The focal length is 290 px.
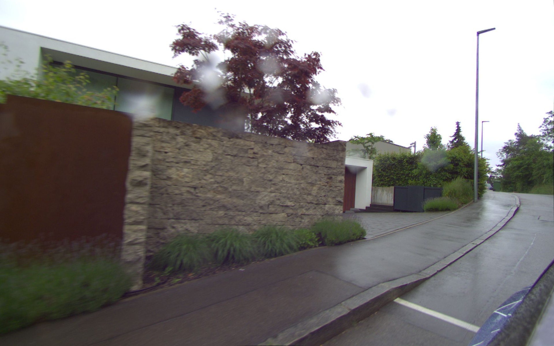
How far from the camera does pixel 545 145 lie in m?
57.8

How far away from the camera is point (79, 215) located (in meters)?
3.11

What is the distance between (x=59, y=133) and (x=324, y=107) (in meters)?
4.75

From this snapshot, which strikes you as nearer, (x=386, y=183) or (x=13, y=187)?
(x=13, y=187)

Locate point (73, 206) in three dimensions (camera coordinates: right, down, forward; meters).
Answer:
(-2.15, 0.38, 3.09)

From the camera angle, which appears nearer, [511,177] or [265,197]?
[265,197]

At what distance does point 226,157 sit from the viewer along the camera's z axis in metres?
5.16

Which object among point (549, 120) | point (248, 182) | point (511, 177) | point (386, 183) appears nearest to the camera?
point (248, 182)

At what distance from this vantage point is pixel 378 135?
2577cm

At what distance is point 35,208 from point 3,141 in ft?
2.33

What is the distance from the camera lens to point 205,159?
197 inches

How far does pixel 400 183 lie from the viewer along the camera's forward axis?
16824mm

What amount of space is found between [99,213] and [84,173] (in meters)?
0.45

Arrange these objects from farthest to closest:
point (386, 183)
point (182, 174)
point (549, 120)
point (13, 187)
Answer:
1. point (549, 120)
2. point (386, 183)
3. point (182, 174)
4. point (13, 187)

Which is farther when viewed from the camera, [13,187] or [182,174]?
[182,174]

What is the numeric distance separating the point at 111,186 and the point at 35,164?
2.39ft

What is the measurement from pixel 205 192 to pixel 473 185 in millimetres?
13648

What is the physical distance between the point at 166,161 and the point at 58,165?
1.79 metres

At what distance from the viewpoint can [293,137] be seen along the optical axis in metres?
7.04

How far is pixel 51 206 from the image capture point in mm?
3010

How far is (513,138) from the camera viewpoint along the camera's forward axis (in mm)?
60946

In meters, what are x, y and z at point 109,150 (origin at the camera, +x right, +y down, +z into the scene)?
(-1.85, -0.21, 3.23)

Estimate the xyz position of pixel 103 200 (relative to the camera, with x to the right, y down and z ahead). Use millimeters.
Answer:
(-1913, 338, 3217)
